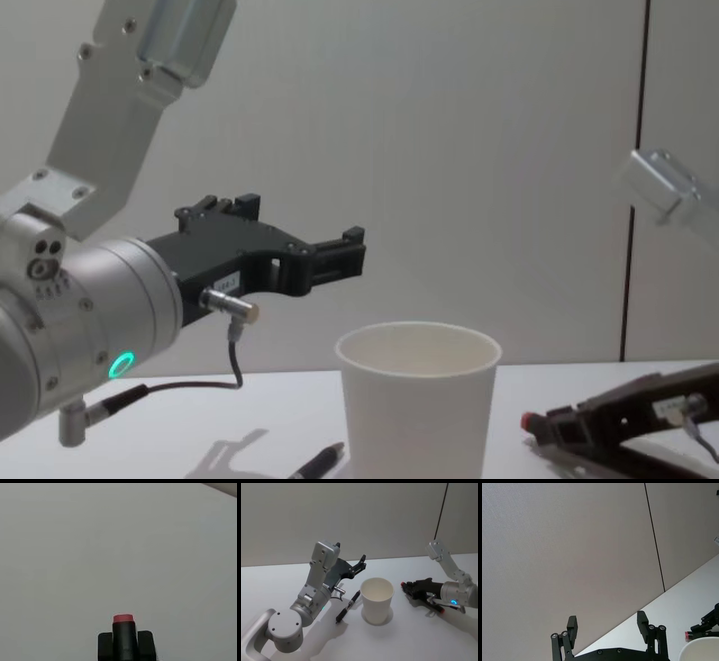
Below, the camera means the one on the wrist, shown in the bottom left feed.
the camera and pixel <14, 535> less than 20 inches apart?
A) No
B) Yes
B
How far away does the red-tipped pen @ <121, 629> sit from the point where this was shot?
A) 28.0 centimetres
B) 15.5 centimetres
B
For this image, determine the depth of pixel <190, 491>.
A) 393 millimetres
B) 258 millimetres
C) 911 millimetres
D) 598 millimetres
B
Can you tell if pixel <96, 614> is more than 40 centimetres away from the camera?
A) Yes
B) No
B
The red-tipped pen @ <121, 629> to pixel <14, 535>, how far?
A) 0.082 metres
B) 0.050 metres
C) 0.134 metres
C
